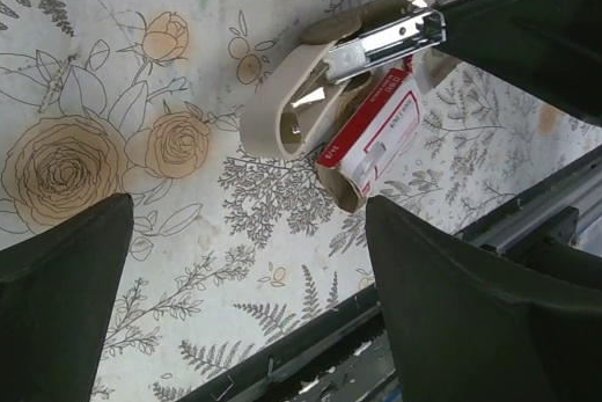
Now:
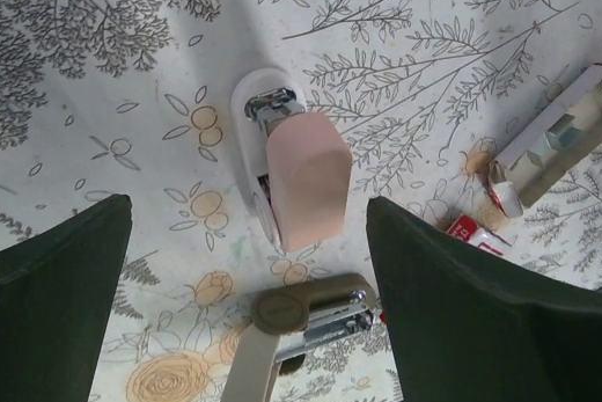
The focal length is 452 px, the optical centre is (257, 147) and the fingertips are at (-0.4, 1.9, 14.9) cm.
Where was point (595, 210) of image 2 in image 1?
[461, 136]
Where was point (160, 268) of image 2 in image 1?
out of view
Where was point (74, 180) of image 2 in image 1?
out of view
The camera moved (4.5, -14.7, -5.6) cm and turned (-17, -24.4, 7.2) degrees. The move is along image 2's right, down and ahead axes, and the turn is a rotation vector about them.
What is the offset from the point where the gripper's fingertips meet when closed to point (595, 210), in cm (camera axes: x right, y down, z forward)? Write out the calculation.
Match in image 1: (461, 136)
Lens distortion: small
Without the rotation = (461, 136) rotated by (17, 24.4, -7.2) degrees = (790, -94)
Shift in y = -94 - 210 = -304 px
Pixels from centre = -94 - 147 = -241 px
Depth = (focal length * move down - pixels from centre * move ahead) / shift = (452 * (-14.7) - (-241) * (-5.6)) / (-304) = (-6644.4 - 1349.6) / (-304) = -7994 / (-304) = 26.3 cm
Right of the camera ~ 20.0 cm
Down from the camera ~ 3.7 cm
Offset = (right, down, depth) - fingertips = (20.0, 3.7, 26.3) - (-0.4, 1.9, 14.9) = (20.4, 1.8, 11.4) cm
Would closing now pinch that exact spot? no
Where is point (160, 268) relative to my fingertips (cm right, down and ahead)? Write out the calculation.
Match in image 1: out of view, so can't triangulate
Estimated depth ~ 18.6 cm
Right of the camera = (x - centre x) * depth / focal length = (160 - 257) * 18.6 / 452 = -4.0 cm
Down from the camera = (y - centre y) * depth / focal length = (268 - 147) * 18.6 / 452 = 5.0 cm
Offset = (right, down, depth) - fingertips = (-4.0, 5.0, 18.6) - (-0.4, 1.9, 14.9) = (-3.6, 3.1, 3.7) cm
Would closing now pinch that exact spot? no
